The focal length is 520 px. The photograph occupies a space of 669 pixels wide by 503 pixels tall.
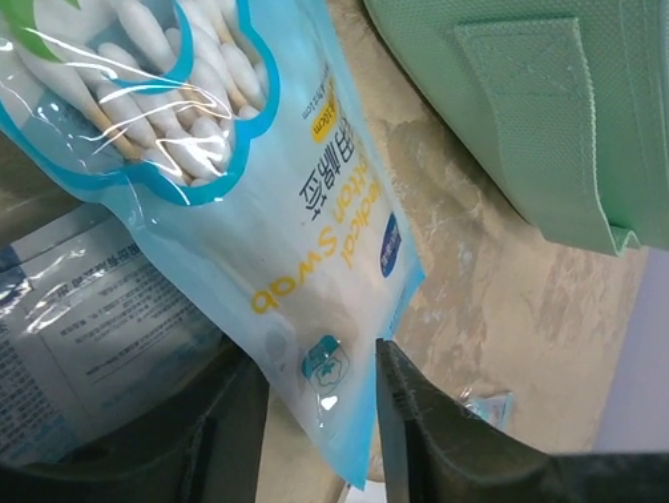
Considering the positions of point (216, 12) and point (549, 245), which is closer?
point (216, 12)

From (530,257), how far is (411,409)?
25.6 cm

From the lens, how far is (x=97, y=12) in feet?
0.29

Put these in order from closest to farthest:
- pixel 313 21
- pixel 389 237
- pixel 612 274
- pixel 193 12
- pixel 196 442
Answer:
1. pixel 196 442
2. pixel 193 12
3. pixel 313 21
4. pixel 389 237
5. pixel 612 274

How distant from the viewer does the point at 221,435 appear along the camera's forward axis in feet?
0.29

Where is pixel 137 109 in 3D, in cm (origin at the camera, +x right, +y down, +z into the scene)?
(-3.5, -2.5, 9.3)

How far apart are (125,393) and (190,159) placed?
5.3cm

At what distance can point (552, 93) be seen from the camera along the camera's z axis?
0.499ft

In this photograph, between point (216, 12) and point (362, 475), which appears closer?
point (216, 12)

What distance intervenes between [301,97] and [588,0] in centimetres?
7.1

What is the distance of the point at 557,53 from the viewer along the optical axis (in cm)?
13.7

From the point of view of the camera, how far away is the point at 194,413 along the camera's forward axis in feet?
0.30

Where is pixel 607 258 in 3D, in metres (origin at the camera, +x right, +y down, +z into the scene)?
(0.263, 0.007, 0.490)

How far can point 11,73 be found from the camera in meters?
0.08

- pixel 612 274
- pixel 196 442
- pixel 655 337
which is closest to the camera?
pixel 196 442

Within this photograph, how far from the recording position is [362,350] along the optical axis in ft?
0.54

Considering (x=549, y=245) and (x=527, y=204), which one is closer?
(x=527, y=204)

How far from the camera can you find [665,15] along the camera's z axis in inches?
4.47

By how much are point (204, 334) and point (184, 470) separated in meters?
0.06

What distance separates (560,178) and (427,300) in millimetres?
80

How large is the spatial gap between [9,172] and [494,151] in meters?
0.16

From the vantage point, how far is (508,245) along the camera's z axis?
291 millimetres

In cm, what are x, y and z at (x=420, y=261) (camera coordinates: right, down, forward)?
(3.7, 0.4, 21.8)
